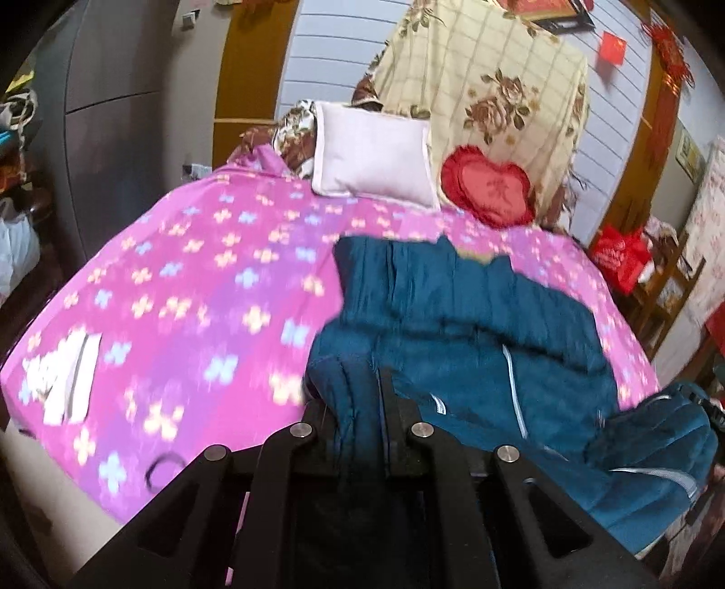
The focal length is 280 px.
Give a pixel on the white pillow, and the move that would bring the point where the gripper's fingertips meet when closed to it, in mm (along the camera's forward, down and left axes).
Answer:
[376, 153], offset (630, -492, -42)

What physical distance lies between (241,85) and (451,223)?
112.0 centimetres

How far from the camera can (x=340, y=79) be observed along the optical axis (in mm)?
900

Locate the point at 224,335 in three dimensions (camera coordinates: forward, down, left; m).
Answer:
(0.316, 0.039, 0.173)

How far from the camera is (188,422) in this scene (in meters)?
0.22

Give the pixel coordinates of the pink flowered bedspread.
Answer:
(181,281)

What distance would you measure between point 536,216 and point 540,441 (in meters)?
1.06

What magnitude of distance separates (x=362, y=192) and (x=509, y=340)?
0.58 metres

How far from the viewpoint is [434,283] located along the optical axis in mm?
382

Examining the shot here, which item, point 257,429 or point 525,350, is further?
point 525,350

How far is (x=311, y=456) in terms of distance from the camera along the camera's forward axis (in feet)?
0.24

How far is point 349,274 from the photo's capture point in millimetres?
388

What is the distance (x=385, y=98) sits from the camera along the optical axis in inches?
31.25

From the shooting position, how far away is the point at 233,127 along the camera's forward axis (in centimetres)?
102.3

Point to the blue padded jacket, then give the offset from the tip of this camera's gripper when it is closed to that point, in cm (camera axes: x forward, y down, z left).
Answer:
(476, 325), offset (22.8, -0.4, -15.5)

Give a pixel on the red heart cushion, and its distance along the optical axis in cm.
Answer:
(488, 186), 95.9 cm

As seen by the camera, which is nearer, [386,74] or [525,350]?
[525,350]

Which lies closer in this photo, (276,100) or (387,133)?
(387,133)

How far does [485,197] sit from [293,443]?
43.88 inches

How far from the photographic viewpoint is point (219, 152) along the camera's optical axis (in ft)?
3.63

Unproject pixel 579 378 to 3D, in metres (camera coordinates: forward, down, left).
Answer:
(0.355, 0.127, -0.367)
